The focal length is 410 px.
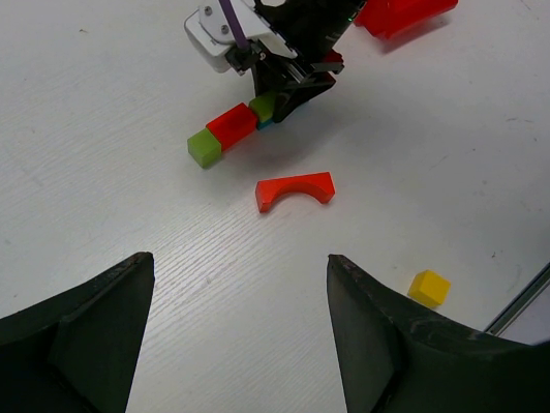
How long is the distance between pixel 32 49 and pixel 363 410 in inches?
19.91

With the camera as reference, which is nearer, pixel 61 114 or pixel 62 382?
pixel 62 382

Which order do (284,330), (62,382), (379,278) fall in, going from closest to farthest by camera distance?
(62,382)
(284,330)
(379,278)

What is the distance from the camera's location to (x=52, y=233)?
1.219ft

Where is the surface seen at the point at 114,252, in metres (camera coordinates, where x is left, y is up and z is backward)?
(0.152, -0.043, -0.375)

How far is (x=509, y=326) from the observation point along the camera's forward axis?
0.411 meters

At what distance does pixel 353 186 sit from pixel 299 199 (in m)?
0.062

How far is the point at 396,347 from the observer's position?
0.076 m

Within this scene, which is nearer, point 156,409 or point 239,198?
point 156,409

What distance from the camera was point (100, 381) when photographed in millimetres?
98

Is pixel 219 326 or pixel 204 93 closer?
pixel 219 326

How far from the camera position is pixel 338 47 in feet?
1.684

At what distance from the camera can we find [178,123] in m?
0.438

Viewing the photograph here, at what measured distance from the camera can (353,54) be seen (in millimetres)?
514

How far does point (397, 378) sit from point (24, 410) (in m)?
0.066

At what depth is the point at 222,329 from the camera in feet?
1.199

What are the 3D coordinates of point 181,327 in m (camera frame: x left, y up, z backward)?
(0.085, -0.109, -0.360)

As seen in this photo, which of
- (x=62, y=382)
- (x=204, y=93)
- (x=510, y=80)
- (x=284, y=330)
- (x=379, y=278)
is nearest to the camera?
(x=62, y=382)

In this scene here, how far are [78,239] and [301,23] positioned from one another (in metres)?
0.278

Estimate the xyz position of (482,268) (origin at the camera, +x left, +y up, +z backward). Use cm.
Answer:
(-21.7, -6.5, -43.3)

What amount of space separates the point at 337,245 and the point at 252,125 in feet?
0.507

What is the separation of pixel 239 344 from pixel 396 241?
192mm

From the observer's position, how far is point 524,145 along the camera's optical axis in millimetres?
504
